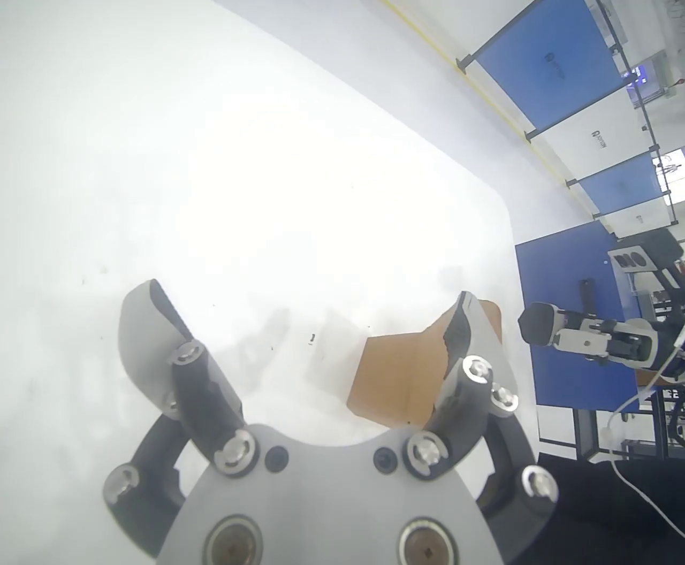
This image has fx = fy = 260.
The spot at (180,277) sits 0.212 m from the camera.
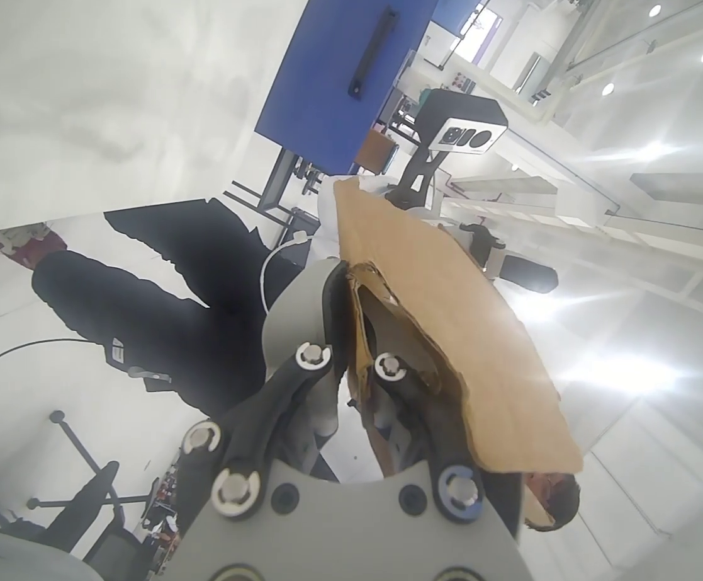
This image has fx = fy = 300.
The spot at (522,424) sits 0.076 m from the camera.
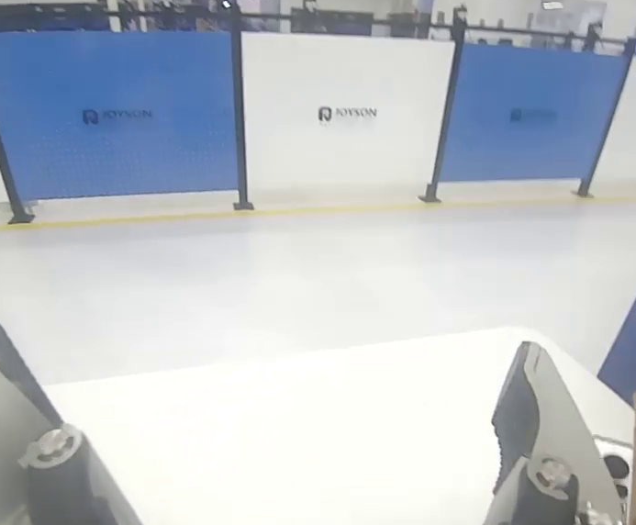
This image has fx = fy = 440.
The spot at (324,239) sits 2.839 m from the camera.
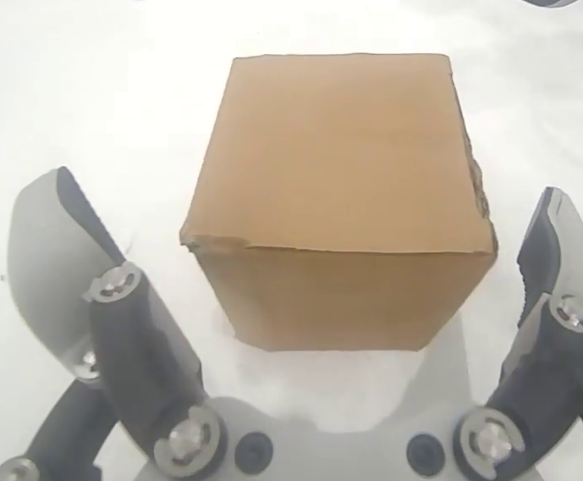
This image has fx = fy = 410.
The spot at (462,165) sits 0.109 m from the camera.
